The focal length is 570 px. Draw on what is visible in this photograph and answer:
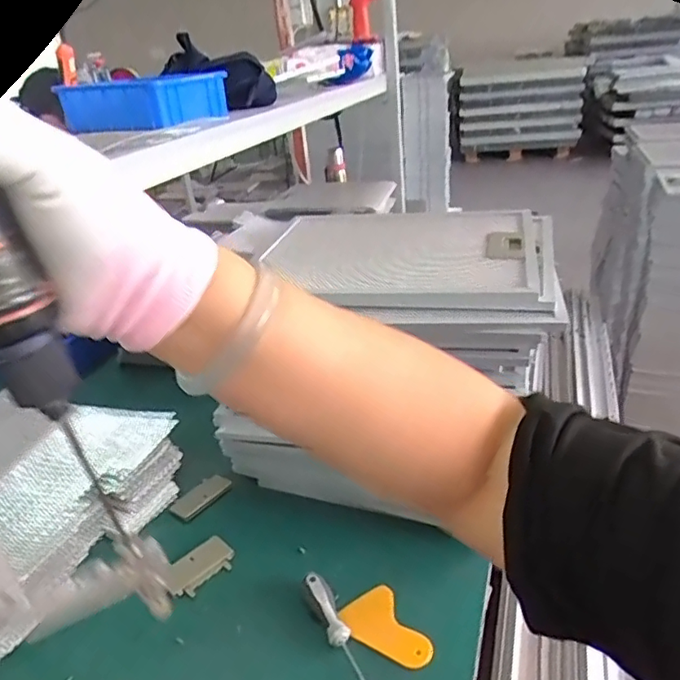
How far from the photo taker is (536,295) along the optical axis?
53.3 centimetres

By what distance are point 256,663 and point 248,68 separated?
946mm

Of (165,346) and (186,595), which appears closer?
(165,346)

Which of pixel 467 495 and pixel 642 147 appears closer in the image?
pixel 467 495

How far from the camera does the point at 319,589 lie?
62.3 cm

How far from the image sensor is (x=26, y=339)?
229mm

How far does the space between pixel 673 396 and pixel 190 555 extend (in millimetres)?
1271

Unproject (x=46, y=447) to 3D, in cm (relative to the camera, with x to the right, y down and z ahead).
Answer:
(-40.0, 14.6, 77.2)

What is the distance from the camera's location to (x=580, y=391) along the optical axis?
123.8cm

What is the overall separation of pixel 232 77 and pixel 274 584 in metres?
0.89

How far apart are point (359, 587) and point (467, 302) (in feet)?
1.21

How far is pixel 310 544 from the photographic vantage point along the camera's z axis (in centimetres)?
72.0

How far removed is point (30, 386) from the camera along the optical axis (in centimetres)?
23.7

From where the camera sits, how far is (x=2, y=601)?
236mm

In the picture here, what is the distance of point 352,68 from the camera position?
139.9 cm

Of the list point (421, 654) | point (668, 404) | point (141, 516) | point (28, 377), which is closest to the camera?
point (28, 377)

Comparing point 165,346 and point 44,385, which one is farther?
point 165,346

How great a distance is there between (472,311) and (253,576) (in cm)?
41.5

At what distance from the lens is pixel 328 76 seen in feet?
4.59

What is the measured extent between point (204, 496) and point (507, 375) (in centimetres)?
47.0

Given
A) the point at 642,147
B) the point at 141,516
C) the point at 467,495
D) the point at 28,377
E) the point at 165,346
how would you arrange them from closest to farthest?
the point at 28,377
the point at 165,346
the point at 467,495
the point at 141,516
the point at 642,147

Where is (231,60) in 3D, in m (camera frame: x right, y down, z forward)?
(-0.198, -0.511, 1.036)

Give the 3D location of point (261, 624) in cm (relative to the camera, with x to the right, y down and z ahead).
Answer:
(-8.8, 31.8, 63.3)
